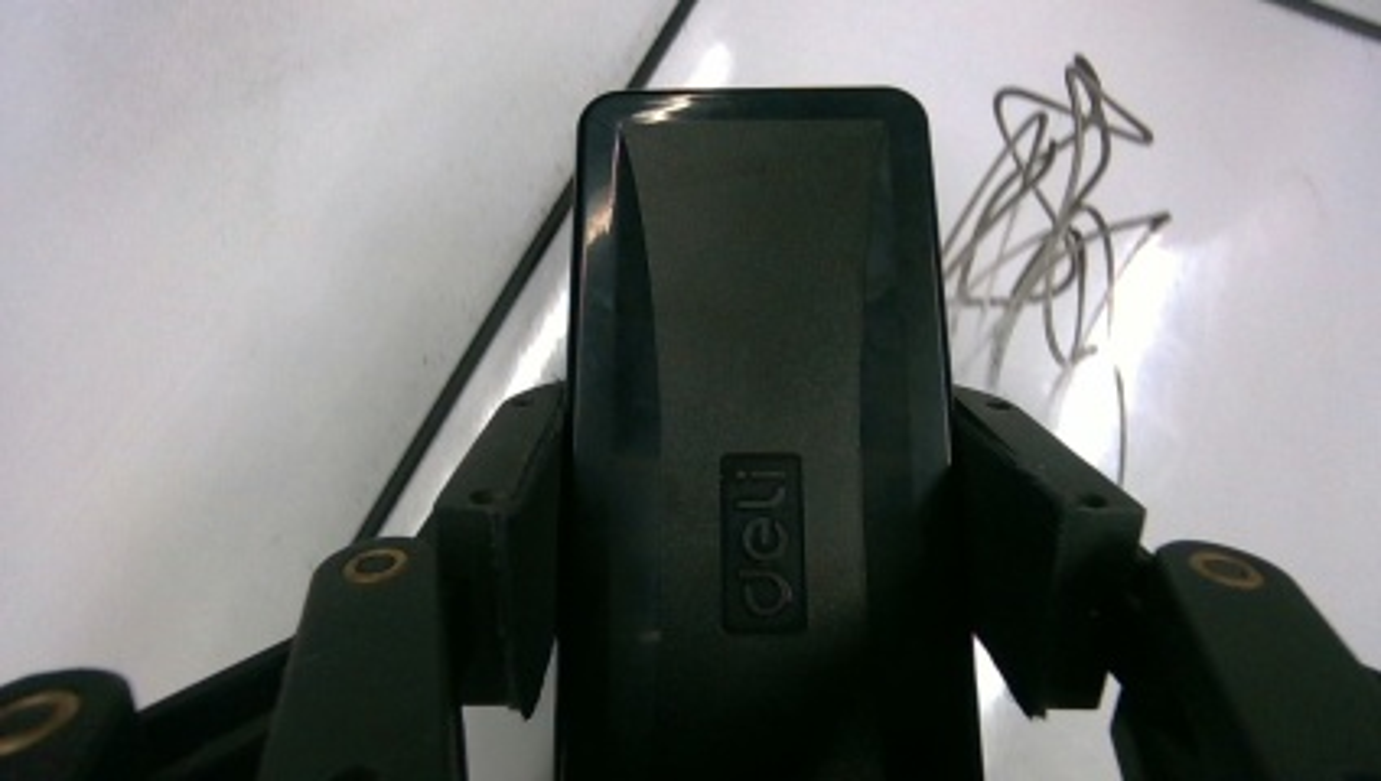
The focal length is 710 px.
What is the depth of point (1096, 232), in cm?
12.7
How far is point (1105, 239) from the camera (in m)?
0.13
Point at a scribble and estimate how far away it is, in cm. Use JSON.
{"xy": [1014, 271], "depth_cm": 12.6}
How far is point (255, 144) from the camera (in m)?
0.14
